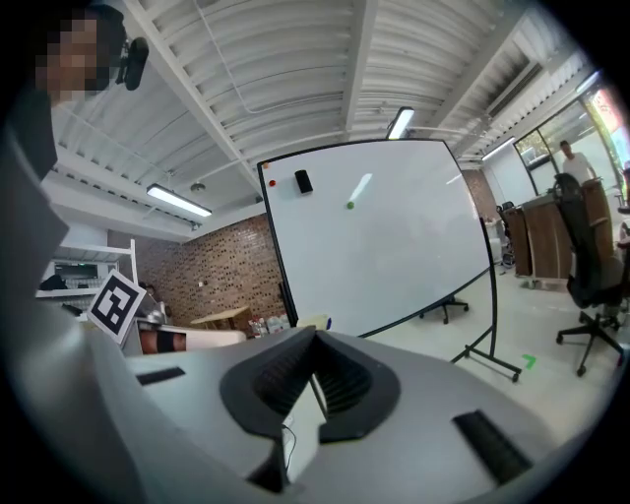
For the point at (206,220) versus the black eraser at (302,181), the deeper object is the point at (206,220).
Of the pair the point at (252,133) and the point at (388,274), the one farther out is the point at (252,133).
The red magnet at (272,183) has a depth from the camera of 2.1ft.
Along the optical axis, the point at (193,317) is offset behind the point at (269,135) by 3.8ft.
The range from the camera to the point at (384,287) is 1.9ft.
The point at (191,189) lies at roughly 5.2ft from the camera.
